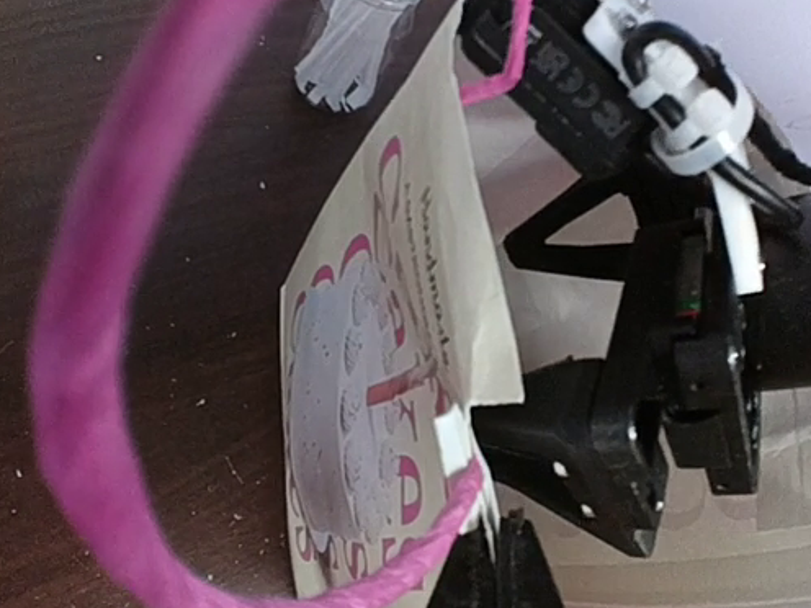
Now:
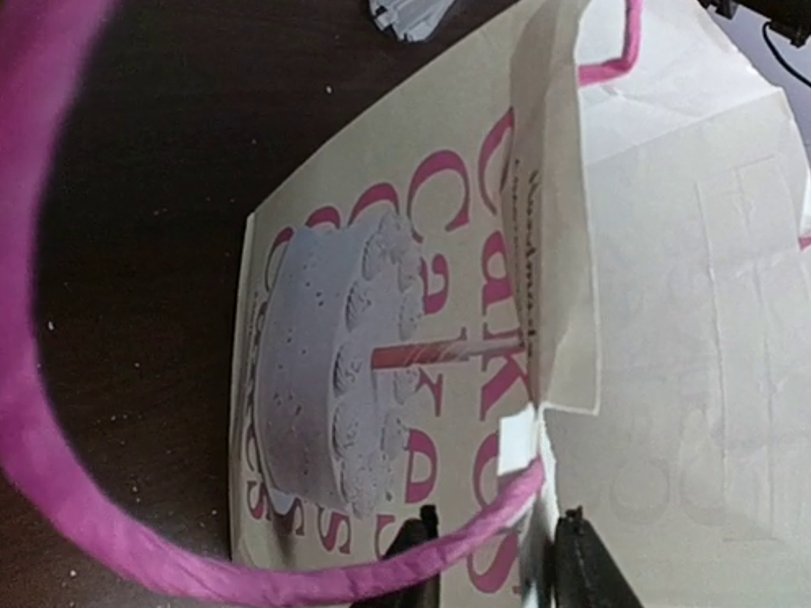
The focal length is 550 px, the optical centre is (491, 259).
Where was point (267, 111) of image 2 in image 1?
[200, 223]
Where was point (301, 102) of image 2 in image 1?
[235, 204]
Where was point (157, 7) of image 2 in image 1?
[81, 142]
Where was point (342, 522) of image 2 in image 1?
moved
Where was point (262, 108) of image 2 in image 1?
[195, 221]
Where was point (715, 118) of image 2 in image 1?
hidden
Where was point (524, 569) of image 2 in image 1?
moved
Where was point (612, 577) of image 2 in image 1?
on the gripper
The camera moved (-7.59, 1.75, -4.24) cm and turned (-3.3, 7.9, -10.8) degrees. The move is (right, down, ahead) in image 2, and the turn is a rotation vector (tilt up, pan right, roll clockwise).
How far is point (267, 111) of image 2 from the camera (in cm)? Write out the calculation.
Match in image 1: (200, 223)
Lens distortion: too large to triangulate
Estimated depth ≈ 34.0 cm
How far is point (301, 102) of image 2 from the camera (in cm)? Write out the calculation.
Match in image 1: (235, 204)
Lens distortion: too large to triangulate
Estimated depth ≈ 36.1 cm
